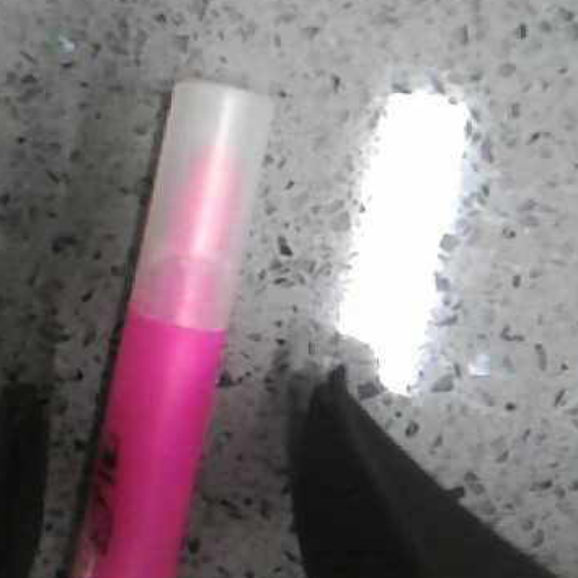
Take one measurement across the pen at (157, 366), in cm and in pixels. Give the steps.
True span ≈ 1.5 cm
Edges: (116, 358), (215, 378)
Span in pixels = √((215 − 116)² + (378 − 358)²) = 101 px
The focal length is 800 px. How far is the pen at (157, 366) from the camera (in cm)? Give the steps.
Depth = focal length × true span / span in pixels = 800 × 1.5 / 101 = 11.9 cm
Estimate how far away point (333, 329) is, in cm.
13.0
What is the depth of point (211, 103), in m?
0.12
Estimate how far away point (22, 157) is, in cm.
13.1
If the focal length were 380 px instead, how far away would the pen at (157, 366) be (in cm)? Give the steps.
Depth = focal length × true span / span in pixels = 380 × 1.5 / 101 = 5.6 cm
